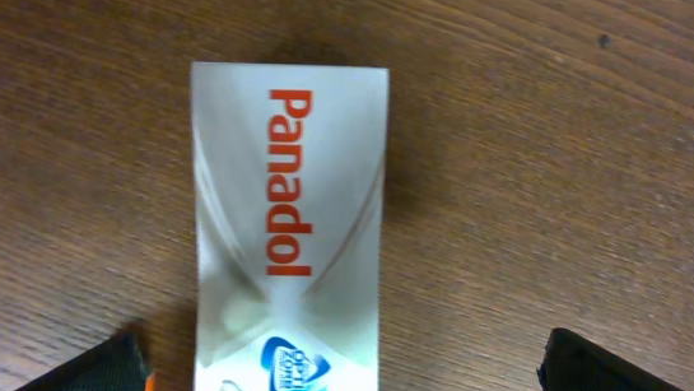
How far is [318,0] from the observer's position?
13.9 centimetres

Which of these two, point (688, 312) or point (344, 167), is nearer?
point (344, 167)

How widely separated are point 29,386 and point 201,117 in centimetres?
6.7

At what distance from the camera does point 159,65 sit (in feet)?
0.455

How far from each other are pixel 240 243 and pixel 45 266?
0.082m

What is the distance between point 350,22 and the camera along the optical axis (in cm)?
13.9

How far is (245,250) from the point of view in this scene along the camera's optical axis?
0.342ft

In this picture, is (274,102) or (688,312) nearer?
(274,102)

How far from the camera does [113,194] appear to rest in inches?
5.42

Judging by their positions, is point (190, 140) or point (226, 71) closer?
point (226, 71)

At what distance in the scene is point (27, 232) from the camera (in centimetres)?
13.7

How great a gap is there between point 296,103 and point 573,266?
0.105 meters

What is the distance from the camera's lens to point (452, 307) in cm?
13.7

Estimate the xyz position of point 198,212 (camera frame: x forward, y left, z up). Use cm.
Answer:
(10.6, 3.8, -0.4)

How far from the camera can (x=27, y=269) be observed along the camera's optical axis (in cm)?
13.7

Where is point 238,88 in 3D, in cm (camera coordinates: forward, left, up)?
(10.7, 2.8, 2.8)

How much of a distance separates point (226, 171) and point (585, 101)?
0.388ft

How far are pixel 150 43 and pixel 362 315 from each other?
112 mm

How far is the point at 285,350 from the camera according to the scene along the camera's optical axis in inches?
4.13

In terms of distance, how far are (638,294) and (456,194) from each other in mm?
70

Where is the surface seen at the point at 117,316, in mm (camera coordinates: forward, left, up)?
(136, 77, -40)
